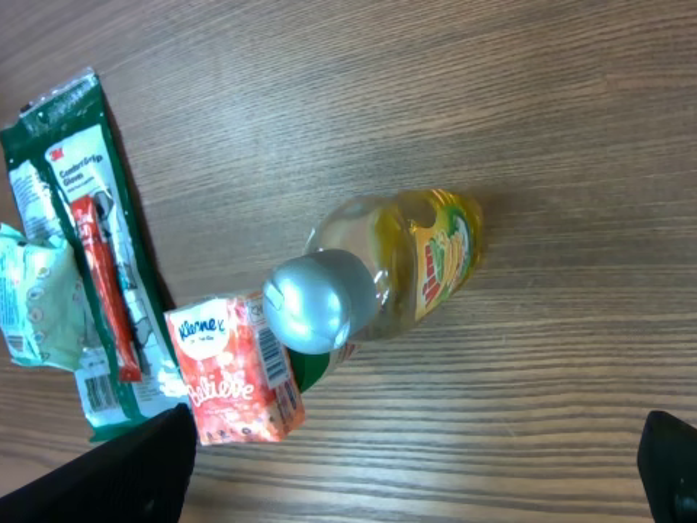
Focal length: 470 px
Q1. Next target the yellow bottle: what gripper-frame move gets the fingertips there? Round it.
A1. Left by 1 centimeter / up by 0 centimeters / forward by 9 centimeters

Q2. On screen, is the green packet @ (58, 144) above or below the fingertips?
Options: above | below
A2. above

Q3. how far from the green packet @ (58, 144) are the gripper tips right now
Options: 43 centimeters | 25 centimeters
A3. 43 centimeters

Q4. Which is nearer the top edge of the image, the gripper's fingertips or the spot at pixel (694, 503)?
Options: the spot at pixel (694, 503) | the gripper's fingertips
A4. the gripper's fingertips

